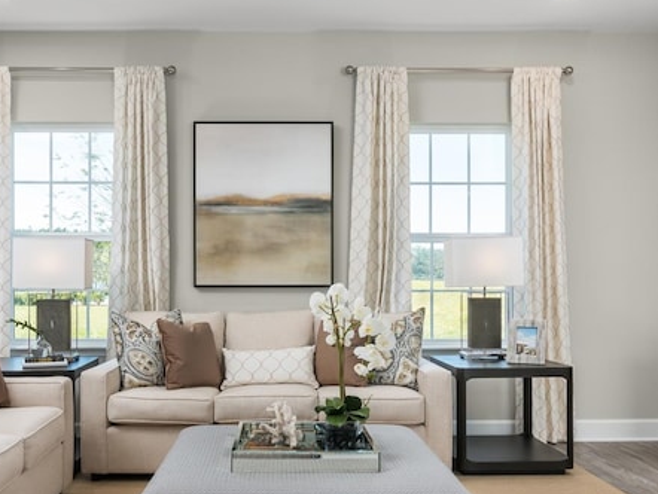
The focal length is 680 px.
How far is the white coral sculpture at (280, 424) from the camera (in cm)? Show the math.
Endpoints: (282, 401), (282, 444)
Real size ≈ 16.3 cm
Size in pixels = 444 − 401 = 43 px
Distance = focal length × real size / size in pixels = 680 × 16.3 / 43 = 257.8 cm
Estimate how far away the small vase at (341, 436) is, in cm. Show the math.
Endpoints: (317, 436), (366, 434)
Real size ≈ 18.4 cm
Size in pixels = √((366 − 317)² + (436 − 434)²) = 49 px
Distance = focal length × real size / size in pixels = 680 × 18.4 / 49 = 255.3 cm
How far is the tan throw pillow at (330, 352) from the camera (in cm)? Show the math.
Endpoints: (321, 323), (321, 386)
Real size ≈ 36.8 cm
Size in pixels = 386 − 323 = 63 px
Distance = focal length × real size / size in pixels = 680 × 36.8 / 63 = 397.2 cm
